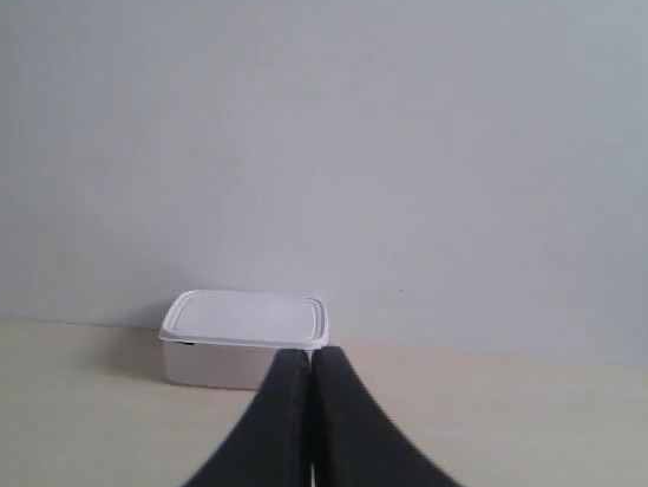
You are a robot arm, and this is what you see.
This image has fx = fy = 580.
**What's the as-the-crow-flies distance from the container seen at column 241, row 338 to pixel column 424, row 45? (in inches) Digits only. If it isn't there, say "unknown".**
14.8

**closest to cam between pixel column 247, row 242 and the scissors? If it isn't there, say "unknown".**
unknown

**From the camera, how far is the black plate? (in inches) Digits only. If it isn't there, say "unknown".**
unknown

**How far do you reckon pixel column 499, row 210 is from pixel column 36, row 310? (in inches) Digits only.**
24.1

